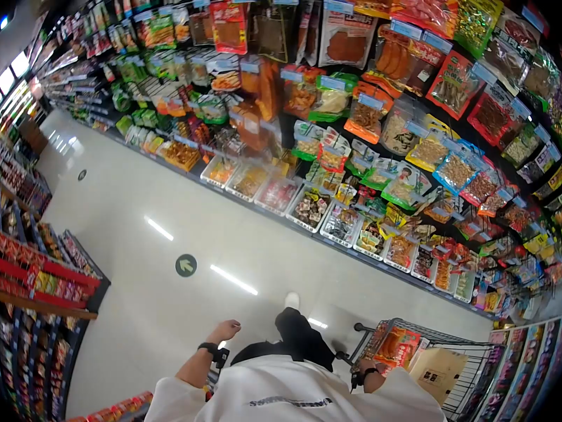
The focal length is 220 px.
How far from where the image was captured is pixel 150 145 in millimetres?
1744

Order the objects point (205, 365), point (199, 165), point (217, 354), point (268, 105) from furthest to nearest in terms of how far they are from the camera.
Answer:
point (199, 165) > point (268, 105) > point (217, 354) > point (205, 365)

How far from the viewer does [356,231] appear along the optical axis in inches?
57.67

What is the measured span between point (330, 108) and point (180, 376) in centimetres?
102.2

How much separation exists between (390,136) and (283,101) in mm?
491

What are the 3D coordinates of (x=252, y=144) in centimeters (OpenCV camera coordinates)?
(-17.2, -40.7, 127.8)

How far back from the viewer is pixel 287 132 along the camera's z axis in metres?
1.01

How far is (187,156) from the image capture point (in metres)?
1.63

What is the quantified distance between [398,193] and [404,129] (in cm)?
41.6

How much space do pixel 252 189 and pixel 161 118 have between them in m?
1.02

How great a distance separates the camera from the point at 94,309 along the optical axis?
1.21 m

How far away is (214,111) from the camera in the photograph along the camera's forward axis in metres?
1.19

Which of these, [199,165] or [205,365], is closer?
[205,365]

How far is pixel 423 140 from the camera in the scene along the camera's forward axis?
70.0 centimetres

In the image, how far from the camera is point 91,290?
3.820 ft

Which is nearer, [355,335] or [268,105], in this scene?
[268,105]

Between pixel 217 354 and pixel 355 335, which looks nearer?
pixel 217 354

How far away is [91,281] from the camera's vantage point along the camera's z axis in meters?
1.15

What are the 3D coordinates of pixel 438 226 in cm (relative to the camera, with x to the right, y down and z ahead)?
(98.3, 9.3, 108.6)

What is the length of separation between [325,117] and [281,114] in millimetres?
207

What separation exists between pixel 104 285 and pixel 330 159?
1.96m

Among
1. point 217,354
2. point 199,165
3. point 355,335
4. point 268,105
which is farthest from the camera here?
point 199,165

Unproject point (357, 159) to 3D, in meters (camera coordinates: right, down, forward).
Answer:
(0.329, -0.219, 0.872)
